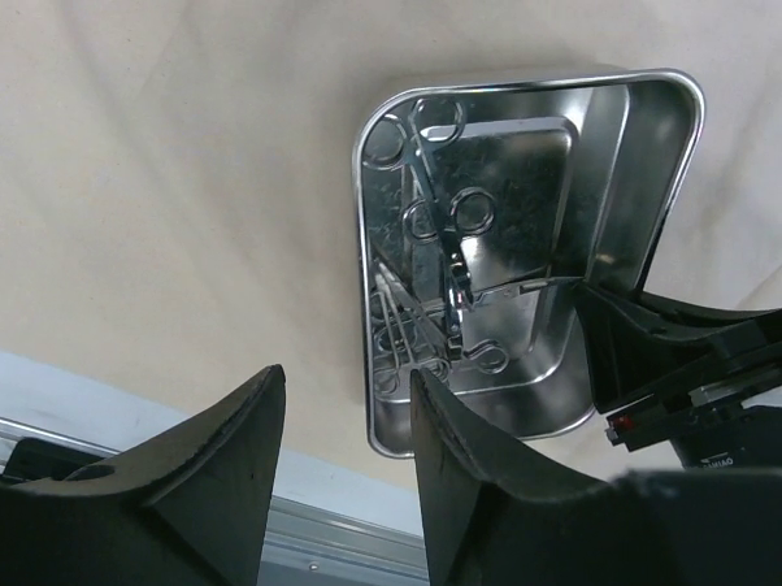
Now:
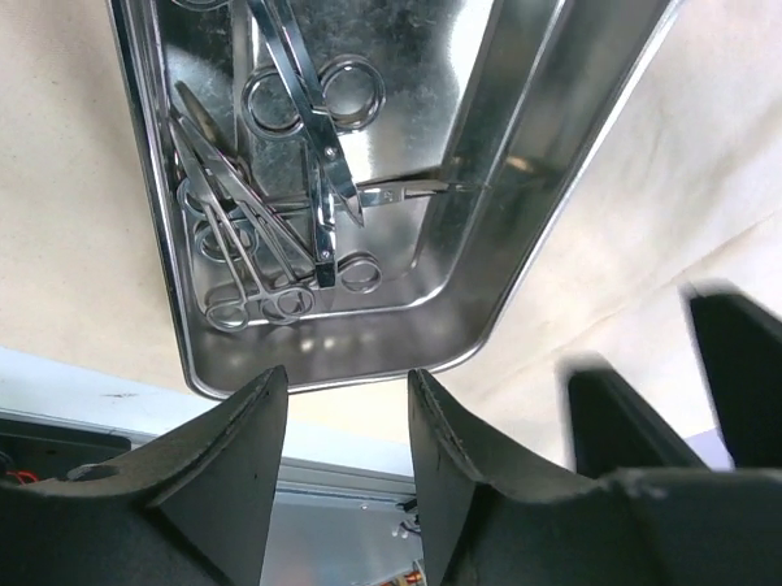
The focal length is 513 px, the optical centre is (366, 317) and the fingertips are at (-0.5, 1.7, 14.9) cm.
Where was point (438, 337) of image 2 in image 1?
[558, 407]
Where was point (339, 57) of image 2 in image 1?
[466, 189]
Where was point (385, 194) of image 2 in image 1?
[505, 292]
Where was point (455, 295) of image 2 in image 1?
[568, 372]
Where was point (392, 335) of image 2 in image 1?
[521, 407]
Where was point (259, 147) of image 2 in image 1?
[417, 271]
